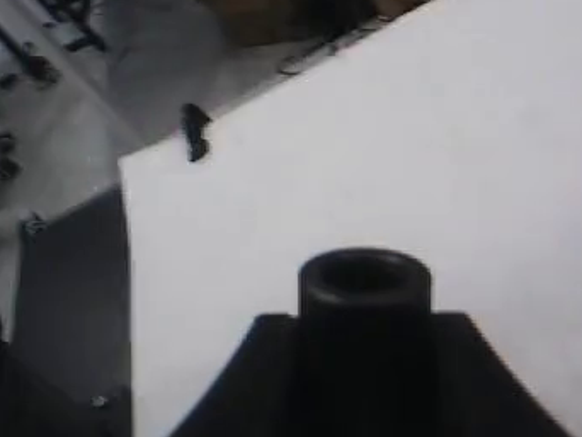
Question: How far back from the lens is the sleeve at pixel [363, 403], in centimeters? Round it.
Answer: Roughly 11 cm.

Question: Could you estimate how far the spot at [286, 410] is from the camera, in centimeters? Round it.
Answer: Roughly 10 cm.

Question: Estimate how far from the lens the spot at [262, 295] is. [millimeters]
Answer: Roughly 635 mm.

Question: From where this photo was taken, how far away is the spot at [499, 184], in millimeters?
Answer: Roughly 583 mm.

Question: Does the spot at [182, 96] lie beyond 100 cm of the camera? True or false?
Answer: True.

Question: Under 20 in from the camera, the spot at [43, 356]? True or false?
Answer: False.

